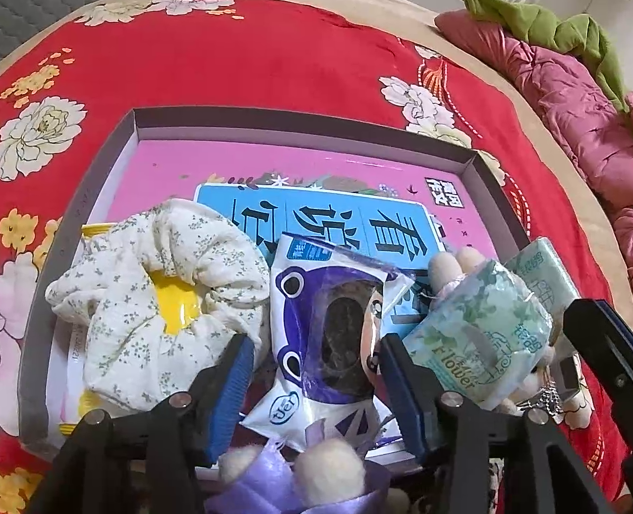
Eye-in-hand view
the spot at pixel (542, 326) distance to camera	11 cm
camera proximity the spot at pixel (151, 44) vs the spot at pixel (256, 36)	the spot at pixel (151, 44)
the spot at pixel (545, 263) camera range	15 cm
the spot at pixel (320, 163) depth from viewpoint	23 cm
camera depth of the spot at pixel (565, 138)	53 cm
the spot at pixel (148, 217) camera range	12 cm
